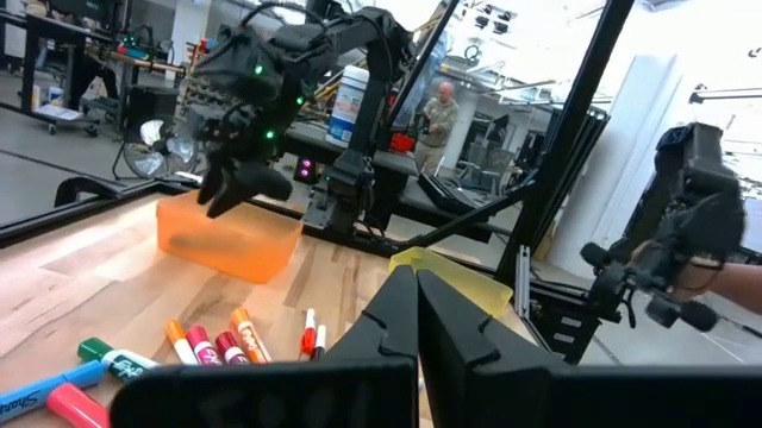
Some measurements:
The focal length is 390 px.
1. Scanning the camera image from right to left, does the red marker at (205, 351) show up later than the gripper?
Yes.
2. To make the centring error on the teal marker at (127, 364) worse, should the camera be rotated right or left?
Right.
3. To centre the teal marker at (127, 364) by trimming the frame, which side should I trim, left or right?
Right.
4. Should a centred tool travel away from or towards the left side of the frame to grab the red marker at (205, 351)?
Towards.
